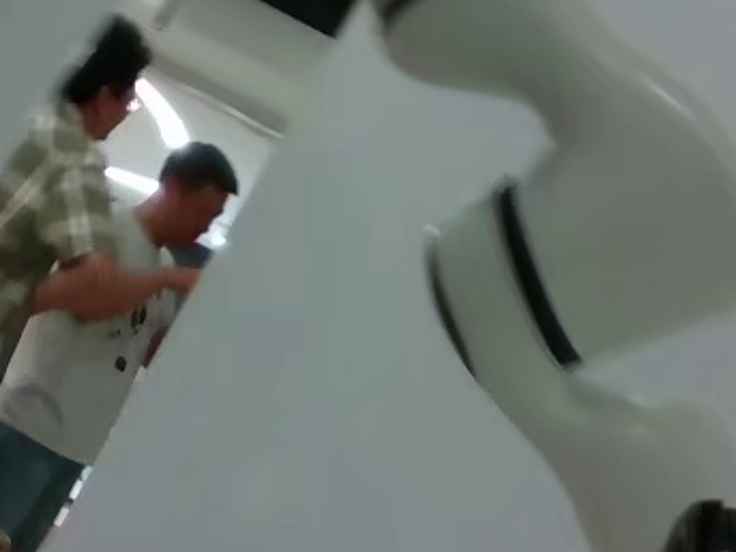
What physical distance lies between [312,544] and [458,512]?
0.095 m

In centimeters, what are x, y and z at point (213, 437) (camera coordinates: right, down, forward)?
(-10.2, 10.6, 84.5)

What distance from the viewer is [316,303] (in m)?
0.862

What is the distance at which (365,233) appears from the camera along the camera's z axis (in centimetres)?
87.2

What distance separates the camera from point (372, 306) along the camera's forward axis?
0.857 metres

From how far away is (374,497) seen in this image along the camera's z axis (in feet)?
2.690

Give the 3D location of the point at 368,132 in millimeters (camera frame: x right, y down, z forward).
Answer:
(0, -98, 893)

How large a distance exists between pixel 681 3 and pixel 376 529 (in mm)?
402

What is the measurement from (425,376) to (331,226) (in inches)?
4.84

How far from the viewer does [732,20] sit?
87.8 centimetres

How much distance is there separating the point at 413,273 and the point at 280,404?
0.405 ft

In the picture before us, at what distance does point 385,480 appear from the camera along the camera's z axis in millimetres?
822

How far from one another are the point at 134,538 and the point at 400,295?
0.235m

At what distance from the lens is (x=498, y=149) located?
2.864 feet

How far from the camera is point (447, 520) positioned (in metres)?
0.810

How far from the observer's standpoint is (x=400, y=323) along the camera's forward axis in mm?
851

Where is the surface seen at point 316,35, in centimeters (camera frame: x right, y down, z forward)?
(-16.7, -77.3, 423.8)

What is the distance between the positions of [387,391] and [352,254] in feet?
0.319
